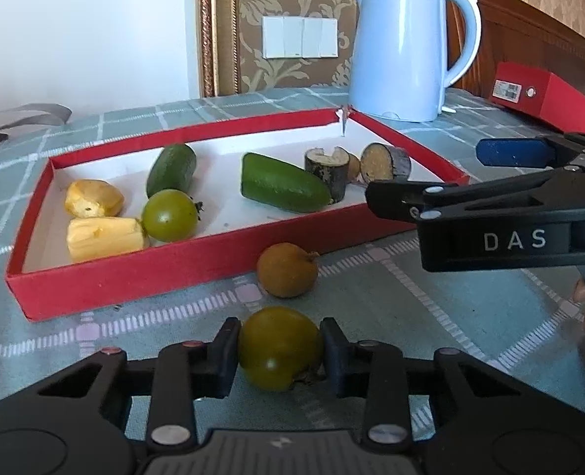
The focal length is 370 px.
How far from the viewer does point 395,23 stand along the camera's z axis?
1.507ft

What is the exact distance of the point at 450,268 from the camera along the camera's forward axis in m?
0.113

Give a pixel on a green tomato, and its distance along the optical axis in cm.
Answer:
(279, 348), 12.7 cm

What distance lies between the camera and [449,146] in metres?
0.430

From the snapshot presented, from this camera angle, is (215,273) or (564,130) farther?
(564,130)

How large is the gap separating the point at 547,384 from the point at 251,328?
151 millimetres

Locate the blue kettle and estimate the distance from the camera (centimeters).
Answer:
(407,47), 47.3 centimeters

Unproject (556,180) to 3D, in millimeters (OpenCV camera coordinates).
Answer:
(98, -21, 110)

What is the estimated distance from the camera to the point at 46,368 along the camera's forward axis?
0.144 metres

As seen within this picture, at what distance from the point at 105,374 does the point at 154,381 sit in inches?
0.54

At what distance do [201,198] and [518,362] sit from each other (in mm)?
245

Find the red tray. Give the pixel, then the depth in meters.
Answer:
(126, 277), 0.176 meters

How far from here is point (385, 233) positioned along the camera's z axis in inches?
9.62

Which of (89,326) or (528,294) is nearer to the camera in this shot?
(89,326)

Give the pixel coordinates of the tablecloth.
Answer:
(457, 314)

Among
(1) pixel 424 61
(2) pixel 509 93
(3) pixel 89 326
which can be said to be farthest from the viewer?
(2) pixel 509 93

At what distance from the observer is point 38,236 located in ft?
0.706

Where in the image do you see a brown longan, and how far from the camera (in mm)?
[286,269], 188 mm

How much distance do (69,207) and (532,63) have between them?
138.8 cm

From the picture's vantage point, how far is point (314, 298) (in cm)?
19.9

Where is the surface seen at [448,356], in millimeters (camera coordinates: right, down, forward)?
(43, 32, 91)

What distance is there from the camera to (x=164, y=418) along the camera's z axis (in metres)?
0.064
